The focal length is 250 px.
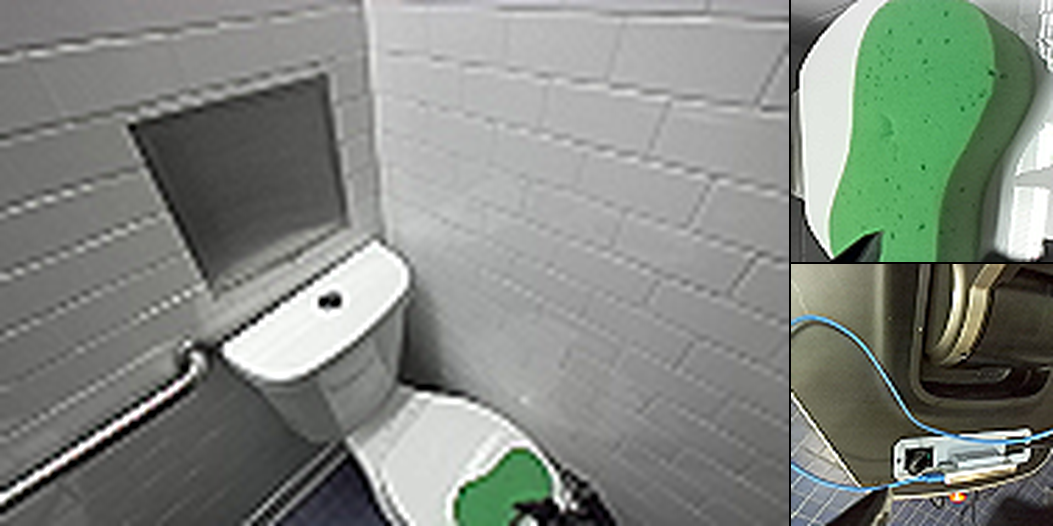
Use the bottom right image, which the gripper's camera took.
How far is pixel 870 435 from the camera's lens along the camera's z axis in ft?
0.908

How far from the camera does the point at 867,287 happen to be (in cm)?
25.1

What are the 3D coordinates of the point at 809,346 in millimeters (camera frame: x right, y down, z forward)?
(-107, -46, 238)

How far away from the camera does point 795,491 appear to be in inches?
22.98

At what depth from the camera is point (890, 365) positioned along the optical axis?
26.8 cm

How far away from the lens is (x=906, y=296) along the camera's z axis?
9.75 inches

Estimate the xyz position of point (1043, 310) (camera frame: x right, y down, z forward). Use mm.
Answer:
(109, -77, 225)

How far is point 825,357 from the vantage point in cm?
24.5

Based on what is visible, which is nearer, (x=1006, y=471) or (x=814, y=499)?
(x=1006, y=471)

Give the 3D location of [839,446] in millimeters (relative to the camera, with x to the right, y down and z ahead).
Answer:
(-88, 55, 264)

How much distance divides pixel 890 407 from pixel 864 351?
0.066m

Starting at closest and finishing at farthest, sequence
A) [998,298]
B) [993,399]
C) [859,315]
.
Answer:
[998,298], [859,315], [993,399]

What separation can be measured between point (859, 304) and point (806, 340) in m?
0.062

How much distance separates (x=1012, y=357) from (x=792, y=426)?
49.2 centimetres

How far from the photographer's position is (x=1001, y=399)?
311 mm

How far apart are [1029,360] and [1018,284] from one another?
81 millimetres

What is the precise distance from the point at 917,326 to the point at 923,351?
0.027 meters

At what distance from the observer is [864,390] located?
26.6 centimetres

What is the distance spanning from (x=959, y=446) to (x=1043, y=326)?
0.171 metres

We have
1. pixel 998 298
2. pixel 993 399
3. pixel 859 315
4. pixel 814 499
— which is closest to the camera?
pixel 998 298

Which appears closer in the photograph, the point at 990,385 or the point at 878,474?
the point at 878,474

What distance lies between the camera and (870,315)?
256mm

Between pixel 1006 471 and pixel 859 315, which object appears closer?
pixel 859 315
